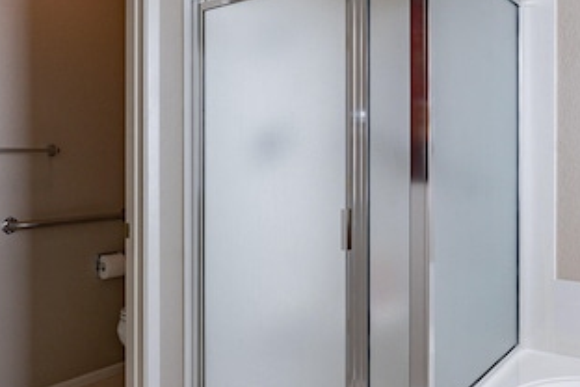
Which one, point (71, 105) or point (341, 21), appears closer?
point (341, 21)

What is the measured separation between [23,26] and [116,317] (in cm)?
158

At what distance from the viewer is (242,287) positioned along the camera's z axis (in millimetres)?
1936

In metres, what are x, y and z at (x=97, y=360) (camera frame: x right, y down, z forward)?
(-1.01, 0.87, 2.96)

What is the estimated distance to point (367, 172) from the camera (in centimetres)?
154

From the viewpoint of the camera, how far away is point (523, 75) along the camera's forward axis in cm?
197

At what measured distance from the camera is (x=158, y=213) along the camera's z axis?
6.53ft

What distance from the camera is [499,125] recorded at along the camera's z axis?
71.4 inches

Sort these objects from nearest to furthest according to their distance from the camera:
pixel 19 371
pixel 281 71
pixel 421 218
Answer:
pixel 421 218 → pixel 281 71 → pixel 19 371

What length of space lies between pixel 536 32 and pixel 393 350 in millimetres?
1345

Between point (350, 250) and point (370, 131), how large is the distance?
1.22 feet

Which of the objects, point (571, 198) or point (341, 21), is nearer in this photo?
point (341, 21)

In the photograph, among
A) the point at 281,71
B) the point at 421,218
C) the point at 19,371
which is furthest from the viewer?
the point at 19,371

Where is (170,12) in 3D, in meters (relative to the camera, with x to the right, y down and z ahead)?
(-0.45, -0.70, 1.97)

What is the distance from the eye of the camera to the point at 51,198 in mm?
2734

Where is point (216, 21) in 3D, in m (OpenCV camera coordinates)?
(-0.27, -0.66, 1.95)

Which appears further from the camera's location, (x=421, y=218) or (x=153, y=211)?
(x=153, y=211)

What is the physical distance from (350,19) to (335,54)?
12 cm

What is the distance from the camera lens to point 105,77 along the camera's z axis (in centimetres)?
290

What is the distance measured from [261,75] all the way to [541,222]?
1.23 metres

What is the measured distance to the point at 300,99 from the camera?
5.58ft

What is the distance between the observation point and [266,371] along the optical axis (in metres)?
1.88

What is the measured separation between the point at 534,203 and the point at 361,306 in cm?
90
